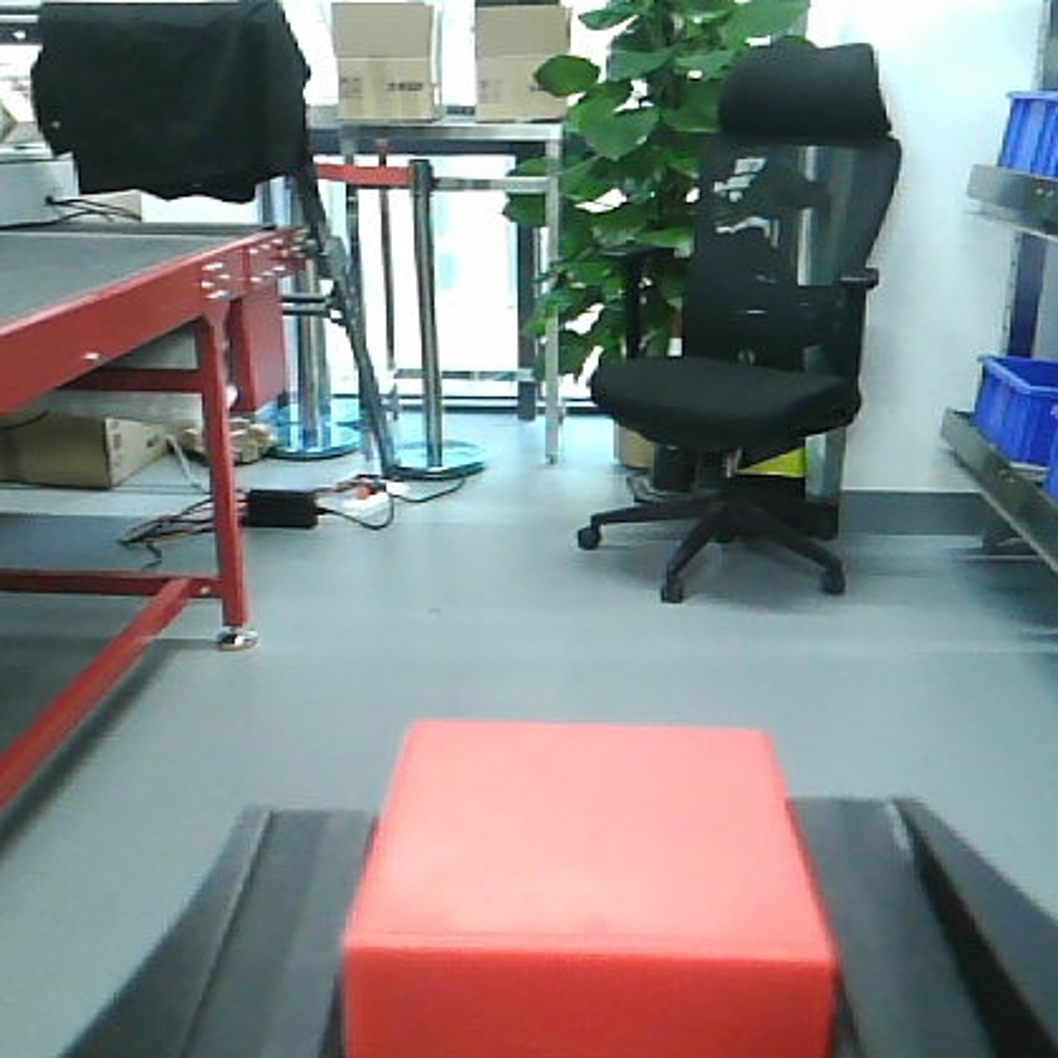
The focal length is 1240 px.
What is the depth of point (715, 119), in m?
2.933
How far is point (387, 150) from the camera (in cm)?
383.6
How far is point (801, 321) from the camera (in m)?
2.886
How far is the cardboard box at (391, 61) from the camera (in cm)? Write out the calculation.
Actual size ≈ 26.2 cm
Edges: (337, 61), (435, 61)
Apparent size = 435 - 337 = 98 px
Distance = focal length × actual size / apparent size = 1240 × 26.2 / 98 = 331.5 cm
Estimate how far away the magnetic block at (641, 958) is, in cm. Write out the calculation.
Actual size ≈ 3.2 cm
Edges: (344, 958), (834, 958)
Apparent size = 834 - 344 = 490 px
Distance = focal length × actual size / apparent size = 1240 × 3.2 / 490 = 8.1 cm
